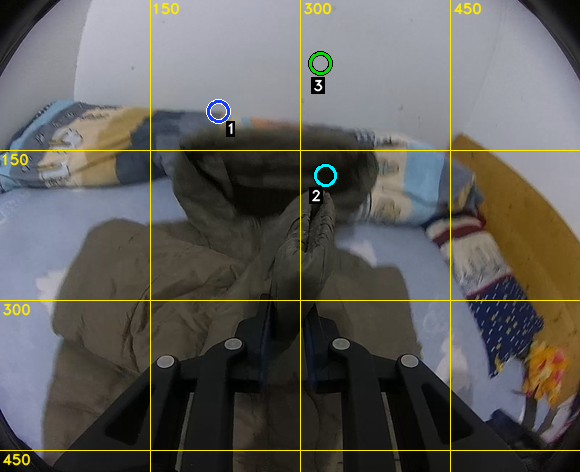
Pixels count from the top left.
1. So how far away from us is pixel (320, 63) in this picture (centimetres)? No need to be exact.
65
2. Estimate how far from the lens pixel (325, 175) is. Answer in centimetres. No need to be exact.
28
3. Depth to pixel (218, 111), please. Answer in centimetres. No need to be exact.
74
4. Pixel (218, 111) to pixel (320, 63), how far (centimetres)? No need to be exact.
45
